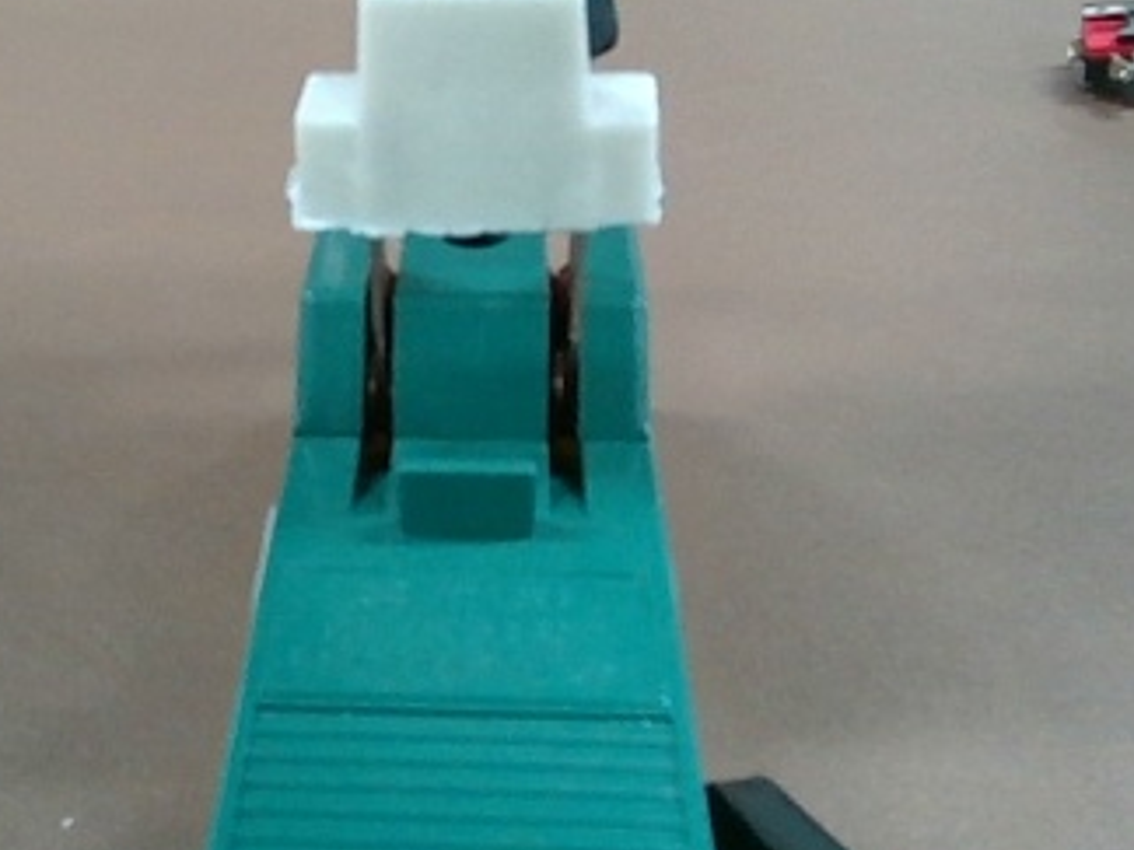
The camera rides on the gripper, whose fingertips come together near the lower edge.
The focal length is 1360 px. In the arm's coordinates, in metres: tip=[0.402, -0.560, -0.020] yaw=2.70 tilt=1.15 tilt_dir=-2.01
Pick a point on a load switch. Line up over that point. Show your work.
Load switch: pixel (456, 778)
Going straight down, the gripper lands at: (321, 814)
Error right in the image: about 0.015 m
Error up in the image: about -0.029 m (measured in the arm's xy plane; from this camera angle, the point appears above the landing spot)
Image right, in the arm's axes = (cos(yaw), sin(yaw)) = (cos(2.70), sin(2.70)) = (-0.904, 0.427)
Image up, in the arm's axes = (-sin(yaw), cos(yaw)) = (-0.427, -0.904)
Move = error right * image right + error up * image up = 0.015 * (-0.904, 0.427) + (-0.029) * (-0.427, -0.904) = (-0.001, 0.033) m
New position = tip + move = (0.402, -0.560) + (-0.001, 0.033) = (0.401, -0.527) m
Length of the move = sqrt((-0.001)^2 + 0.033^2) = 0.033 m
Already lined up (within 0.02 m)? 0.033 >= 0.02, so no
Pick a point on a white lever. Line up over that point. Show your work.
White lever: pixel (477, 106)
Going straight down, the gripper lands at: (321, 814)
Error right in the image: about 0.020 m
Error up in the image: about 0.019 m
Image right, in the arm's axes = (cos(yaw), sin(yaw)) = (cos(2.70), sin(2.70)) = (-0.904, 0.427)
Image up, in the arm's axes = (-sin(yaw), cos(yaw)) = (-0.427, -0.904)
Move = error right * image right + error up * image up = 0.020 * (-0.904, 0.427) + 0.019 * (-0.427, -0.904) = (-0.026, -0.009) m
New position = tip + move = (0.402, -0.560) + (-0.026, -0.009) = (0.376, -0.569) m
Length of the move = sqrt((-0.026)^2 + (-0.009)^2) = 0.028 m
Already lined up (within 0.02 m)? 0.028 >= 0.02, so no
